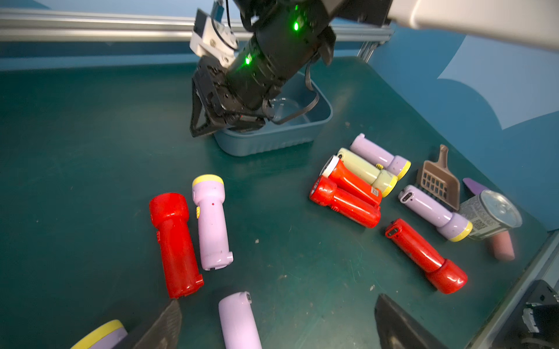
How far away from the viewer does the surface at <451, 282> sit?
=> 0.283 meters
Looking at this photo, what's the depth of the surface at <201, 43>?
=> 0.230 meters
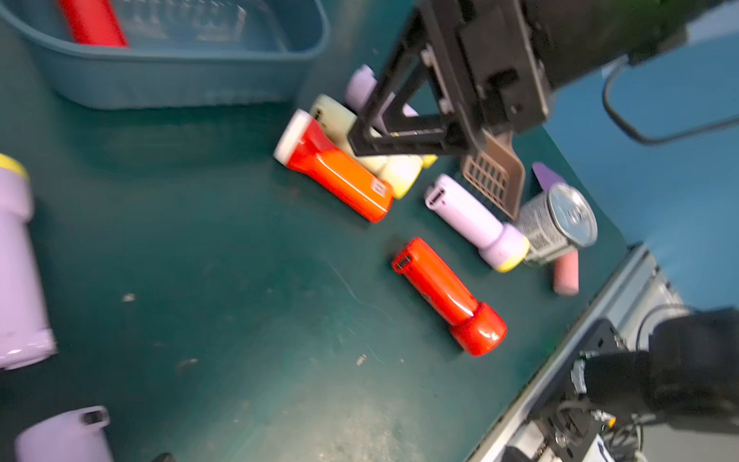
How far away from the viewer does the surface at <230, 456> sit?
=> 0.200 meters
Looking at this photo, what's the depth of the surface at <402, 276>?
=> 0.323 meters
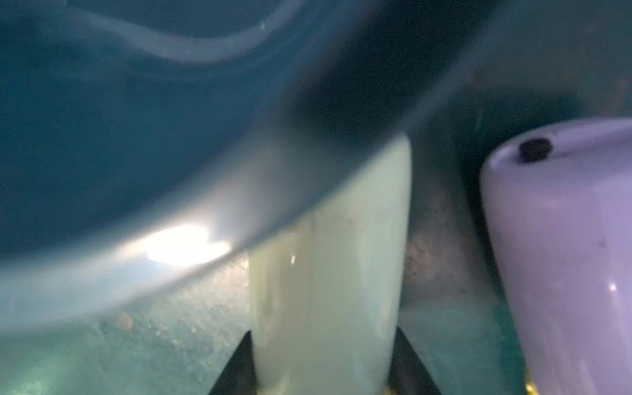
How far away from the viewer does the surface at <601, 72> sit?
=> 0.075 meters
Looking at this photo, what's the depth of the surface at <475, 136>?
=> 0.082 meters
